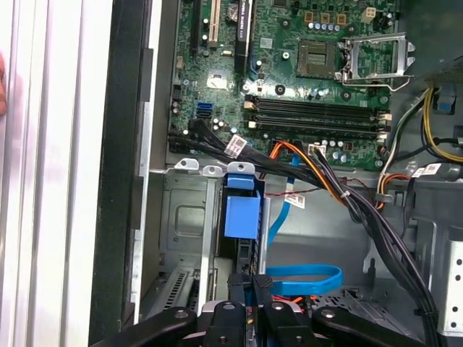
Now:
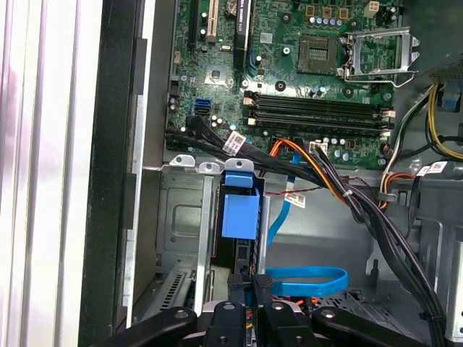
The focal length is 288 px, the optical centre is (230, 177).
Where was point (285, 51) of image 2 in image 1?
[284, 56]
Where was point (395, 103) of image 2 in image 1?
[391, 106]
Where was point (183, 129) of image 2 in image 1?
[185, 131]
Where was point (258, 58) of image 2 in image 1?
[258, 62]
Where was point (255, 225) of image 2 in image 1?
[256, 225]
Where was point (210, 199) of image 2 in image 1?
[213, 200]
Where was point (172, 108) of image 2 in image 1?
[175, 111]
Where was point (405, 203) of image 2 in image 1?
[401, 203]
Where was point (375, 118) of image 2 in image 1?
[372, 121]
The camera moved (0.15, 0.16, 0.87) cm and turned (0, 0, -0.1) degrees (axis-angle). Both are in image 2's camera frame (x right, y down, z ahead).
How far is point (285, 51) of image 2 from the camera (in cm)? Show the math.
In image 1: (284, 56)
Lens distortion: small
With the camera's turn undone = (284, 56) rotated by (0, 0, 0.1) degrees = (284, 56)
Disparity in y = 56 - 51 = 5 px, too small to triangulate
Estimated depth ≈ 31.4 cm
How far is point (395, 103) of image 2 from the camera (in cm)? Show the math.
In image 1: (391, 106)
Lens distortion: small
With the camera's turn undone = (391, 106) rotated by (0, 0, 0.1) degrees = (391, 106)
Disparity in x = 391 - 395 = -4 px, too small to triangulate
Estimated depth ≈ 32.7 cm
